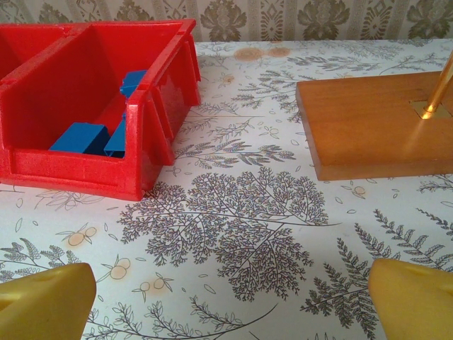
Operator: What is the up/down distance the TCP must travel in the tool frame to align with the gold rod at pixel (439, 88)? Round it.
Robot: Up: 4 centimeters
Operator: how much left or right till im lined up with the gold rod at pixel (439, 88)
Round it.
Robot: Right: 17 centimeters
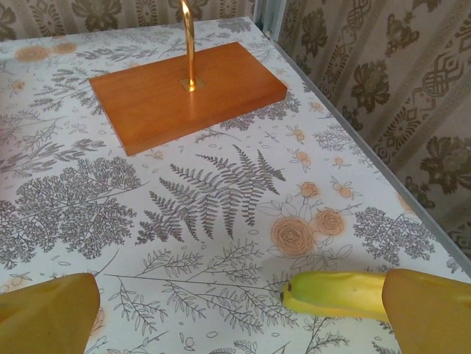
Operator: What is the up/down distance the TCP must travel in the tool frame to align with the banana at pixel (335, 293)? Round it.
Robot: Down: 7 centimeters
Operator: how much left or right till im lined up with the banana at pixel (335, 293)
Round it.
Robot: Right: 6 centimeters
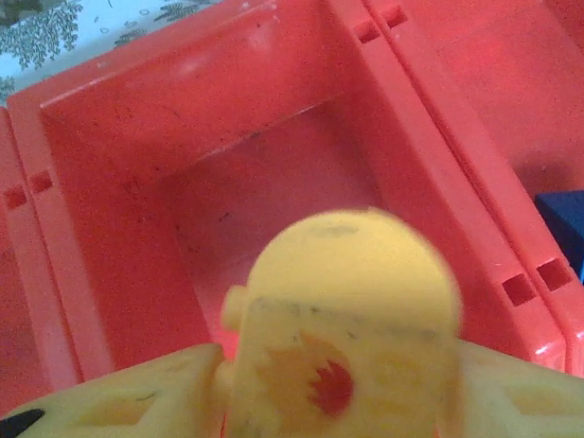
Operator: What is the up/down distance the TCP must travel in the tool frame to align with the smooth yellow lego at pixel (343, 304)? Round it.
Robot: Up: 2 centimeters
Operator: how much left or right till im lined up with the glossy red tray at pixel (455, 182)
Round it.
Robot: Right: 4 centimeters
